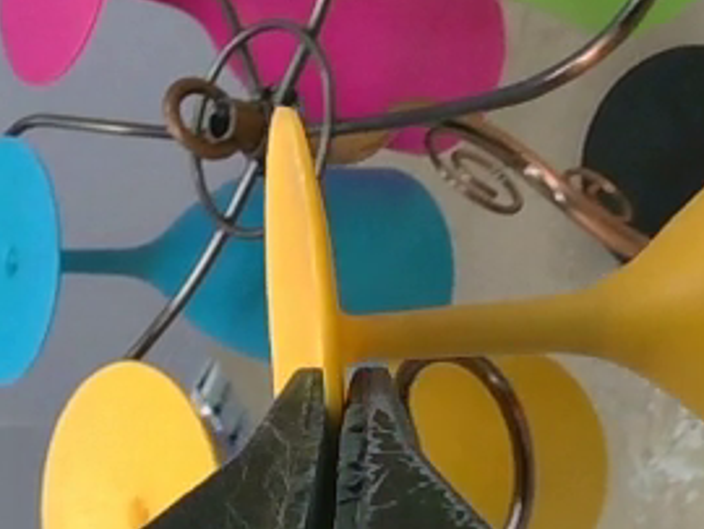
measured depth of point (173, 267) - 35.0 cm
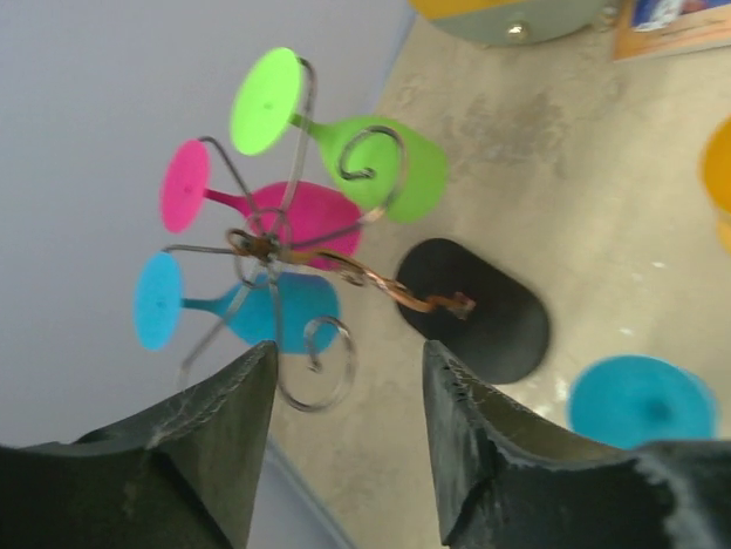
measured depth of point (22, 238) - 51.3 cm
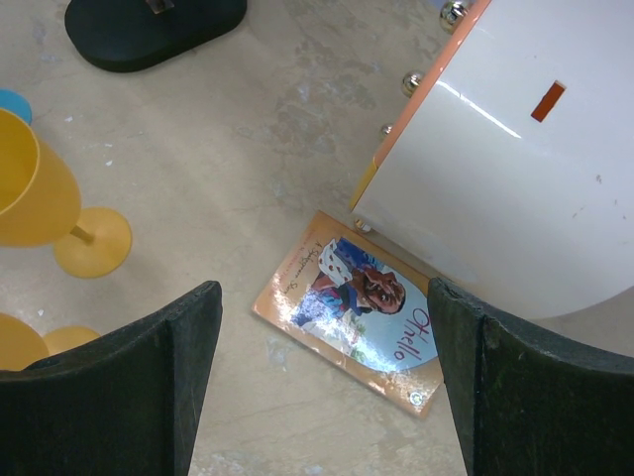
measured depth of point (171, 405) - 10.2 cm
